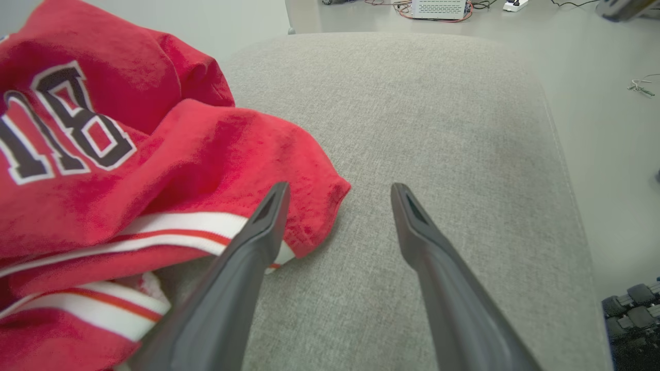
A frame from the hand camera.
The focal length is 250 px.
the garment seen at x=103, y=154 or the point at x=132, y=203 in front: point at x=132, y=203
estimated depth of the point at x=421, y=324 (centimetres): 11
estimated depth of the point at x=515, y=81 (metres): 0.27
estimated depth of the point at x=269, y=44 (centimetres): 47
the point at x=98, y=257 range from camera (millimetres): 95
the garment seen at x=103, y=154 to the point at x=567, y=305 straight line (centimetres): 25
